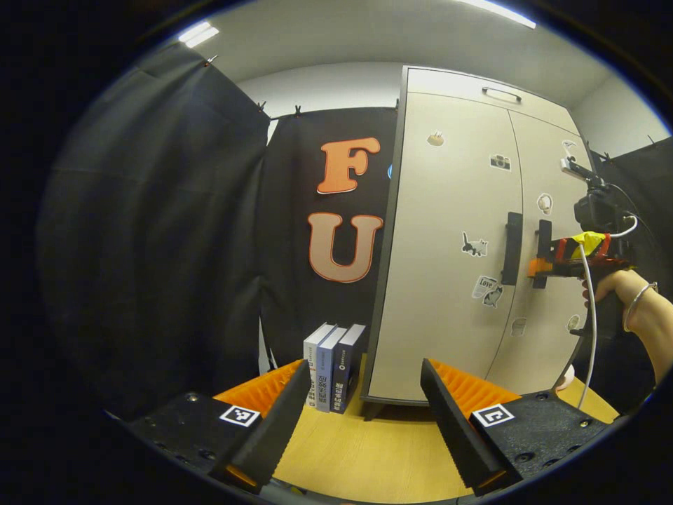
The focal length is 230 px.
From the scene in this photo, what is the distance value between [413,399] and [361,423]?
0.18m

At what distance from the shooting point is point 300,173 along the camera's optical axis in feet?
3.42

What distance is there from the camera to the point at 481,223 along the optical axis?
0.35 meters

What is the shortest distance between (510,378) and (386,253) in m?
0.44

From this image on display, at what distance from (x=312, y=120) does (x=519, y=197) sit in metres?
1.15

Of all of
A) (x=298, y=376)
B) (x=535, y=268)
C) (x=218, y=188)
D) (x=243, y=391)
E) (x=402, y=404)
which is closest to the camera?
(x=243, y=391)

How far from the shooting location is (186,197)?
0.70m

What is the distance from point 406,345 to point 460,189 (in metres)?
0.36

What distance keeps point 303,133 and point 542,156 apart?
1.11 m

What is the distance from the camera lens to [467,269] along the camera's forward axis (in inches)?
14.06

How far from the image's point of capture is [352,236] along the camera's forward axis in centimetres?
94.9

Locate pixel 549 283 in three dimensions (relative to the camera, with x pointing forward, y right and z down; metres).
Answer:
(0.294, 0.425, 0.070)

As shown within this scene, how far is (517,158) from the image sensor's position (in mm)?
322

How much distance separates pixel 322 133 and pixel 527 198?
103.4 cm

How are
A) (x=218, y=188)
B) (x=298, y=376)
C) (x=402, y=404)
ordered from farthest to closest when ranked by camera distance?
1. (x=218, y=188)
2. (x=402, y=404)
3. (x=298, y=376)

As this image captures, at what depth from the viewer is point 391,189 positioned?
0.40 metres

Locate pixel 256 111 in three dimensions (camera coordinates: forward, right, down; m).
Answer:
(0.984, -0.491, -0.899)

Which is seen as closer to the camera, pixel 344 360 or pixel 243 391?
pixel 243 391

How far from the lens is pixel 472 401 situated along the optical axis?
71mm

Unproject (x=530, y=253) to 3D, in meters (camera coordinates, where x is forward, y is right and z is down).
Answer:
(0.315, 0.372, 0.000)

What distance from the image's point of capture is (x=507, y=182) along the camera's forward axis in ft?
1.09

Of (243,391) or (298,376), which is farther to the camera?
(298,376)

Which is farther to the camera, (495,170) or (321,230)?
(321,230)
